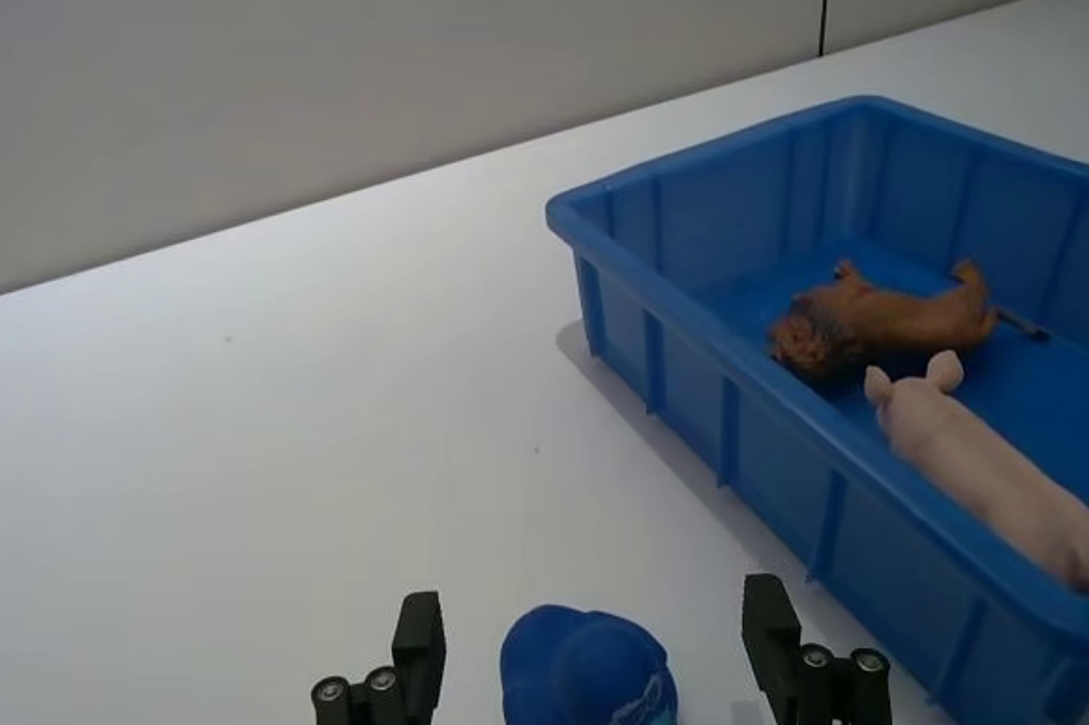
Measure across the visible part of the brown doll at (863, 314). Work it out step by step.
Real span ~ 8.5 cm
Endpoints: (769, 334), (986, 290)
Span in the image = sqrt((986 - 769)**2 + (334 - 290)**2) = 221 px
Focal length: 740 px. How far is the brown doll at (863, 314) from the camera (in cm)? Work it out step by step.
Distance = focal length * real span / span in the image = 740 * 8.5 / 221 = 28.5 cm
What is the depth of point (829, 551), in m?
0.209
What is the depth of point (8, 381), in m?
0.351
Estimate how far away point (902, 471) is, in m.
0.166
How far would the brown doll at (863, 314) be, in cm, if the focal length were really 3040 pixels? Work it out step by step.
Distance = focal length * real span / span in the image = 3040 * 8.5 / 221 = 116.9 cm
